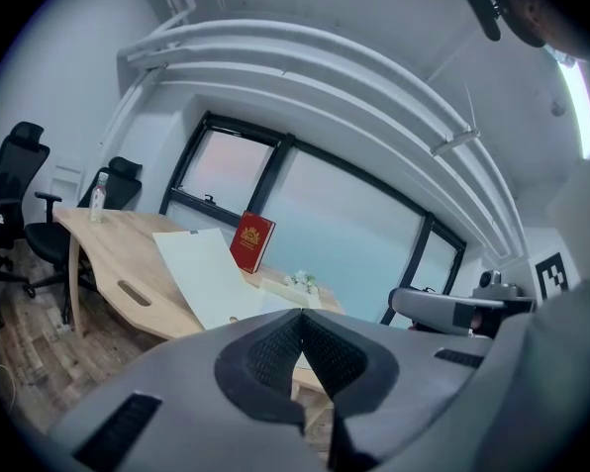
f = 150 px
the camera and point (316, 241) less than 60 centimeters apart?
no
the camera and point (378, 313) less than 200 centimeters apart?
yes
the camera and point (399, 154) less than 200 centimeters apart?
yes
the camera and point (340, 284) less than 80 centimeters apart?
no
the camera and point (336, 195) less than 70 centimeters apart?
no
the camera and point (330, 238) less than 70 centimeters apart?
no
